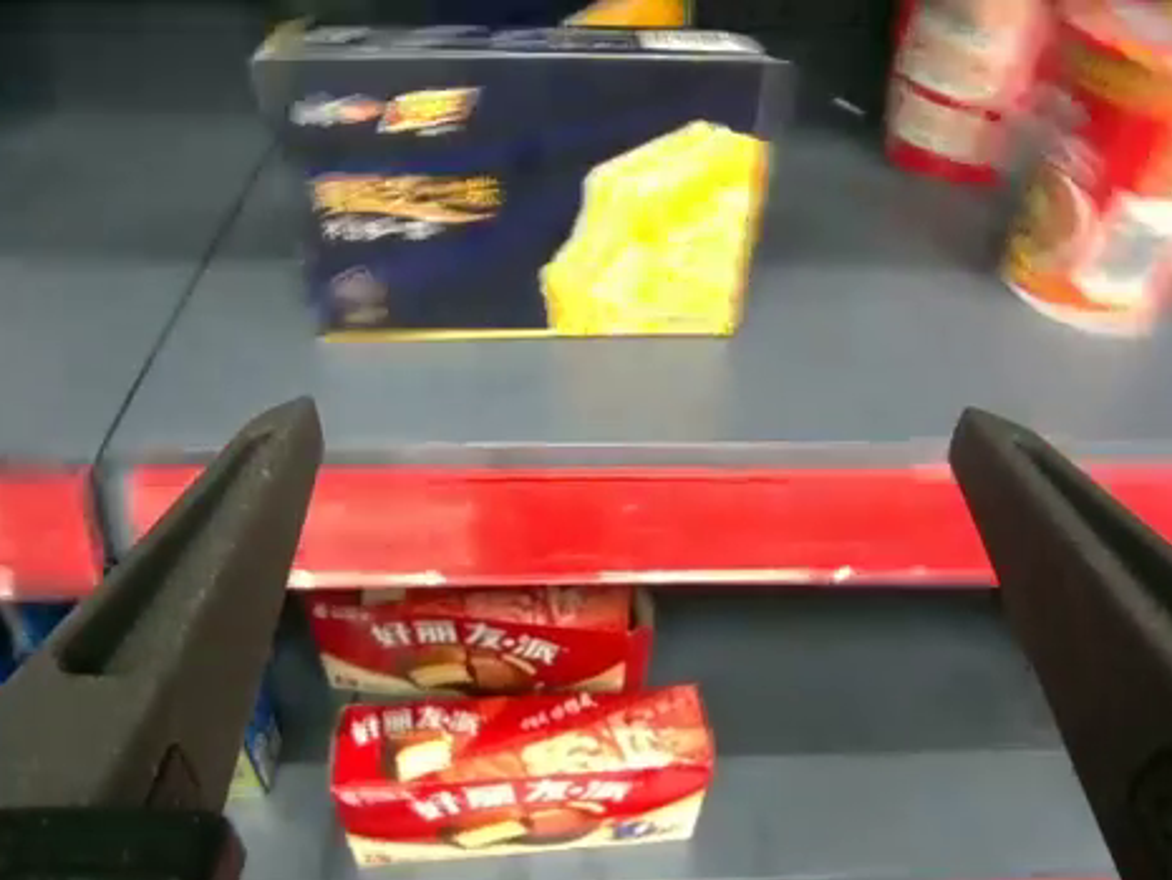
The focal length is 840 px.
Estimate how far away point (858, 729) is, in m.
0.658
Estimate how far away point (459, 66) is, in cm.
27.5
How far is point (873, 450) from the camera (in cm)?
29.8
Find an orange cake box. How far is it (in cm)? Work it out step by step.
Location: (490, 777)
Endpoints: (334, 787), (711, 763)
Span in the image = √((711 - 334)² + (787 - 763)²) = 378 px
True span ≈ 23.8 cm
Distance from the camera = focal length · true span / span in the image = 840 · 23.8 / 378 = 52.9 cm
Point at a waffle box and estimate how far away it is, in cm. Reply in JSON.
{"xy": [533, 162], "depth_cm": 29.9}
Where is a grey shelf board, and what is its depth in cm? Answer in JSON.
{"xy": [893, 785], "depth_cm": 63.0}
